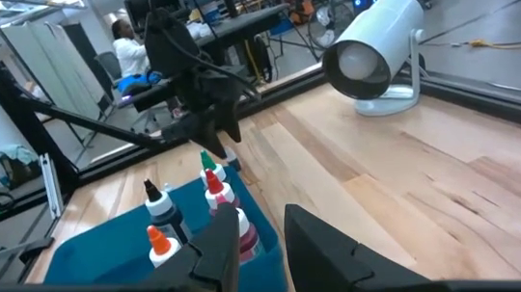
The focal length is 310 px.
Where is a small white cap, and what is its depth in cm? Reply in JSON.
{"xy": [158, 207], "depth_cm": 34.4}
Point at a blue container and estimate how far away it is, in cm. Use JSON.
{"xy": [102, 256], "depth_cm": 42.3}
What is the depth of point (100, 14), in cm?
449.7
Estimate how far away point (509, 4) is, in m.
3.080
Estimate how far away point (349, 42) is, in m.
0.450
